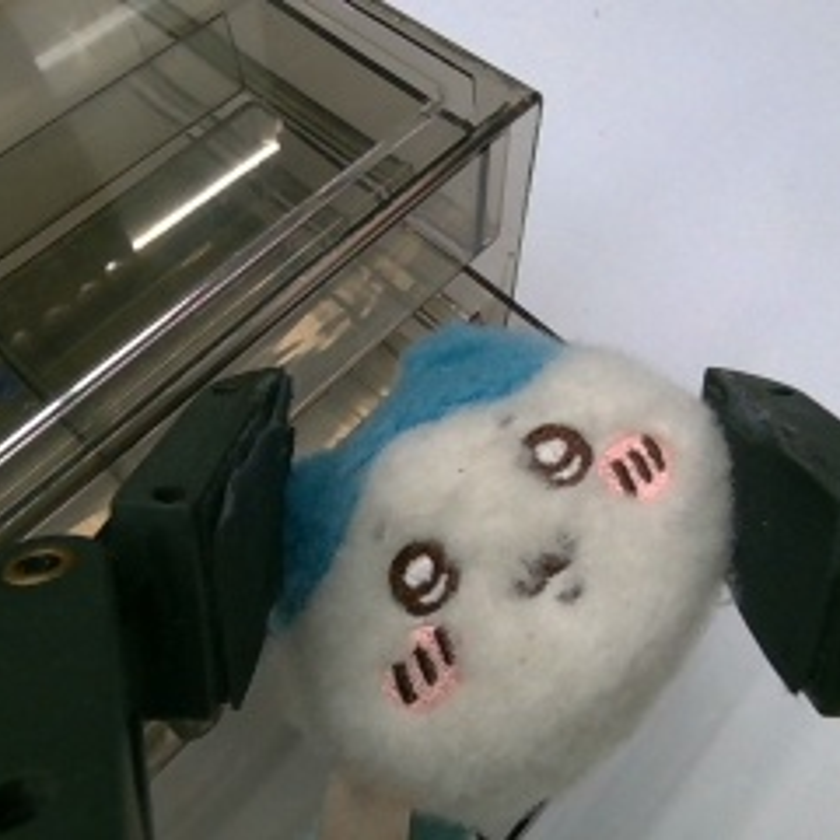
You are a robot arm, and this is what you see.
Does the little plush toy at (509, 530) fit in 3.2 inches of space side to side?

Yes.

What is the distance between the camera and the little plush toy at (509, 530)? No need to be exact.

3 inches.

